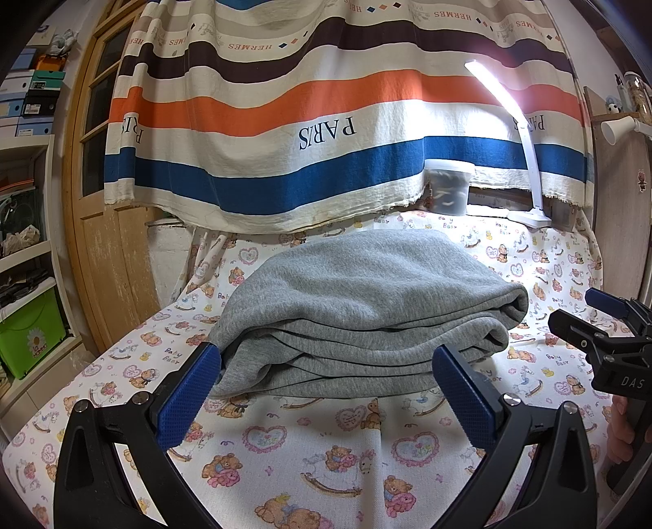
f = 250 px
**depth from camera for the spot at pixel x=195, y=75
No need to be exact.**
12 inches

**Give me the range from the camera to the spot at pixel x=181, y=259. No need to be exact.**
19 inches

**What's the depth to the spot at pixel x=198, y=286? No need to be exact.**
17 inches

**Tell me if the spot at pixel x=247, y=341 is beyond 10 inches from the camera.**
No

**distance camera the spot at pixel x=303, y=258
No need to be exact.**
13 inches

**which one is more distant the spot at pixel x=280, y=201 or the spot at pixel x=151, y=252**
The spot at pixel x=151, y=252

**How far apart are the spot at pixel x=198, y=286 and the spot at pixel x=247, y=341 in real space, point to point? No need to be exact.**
12 inches

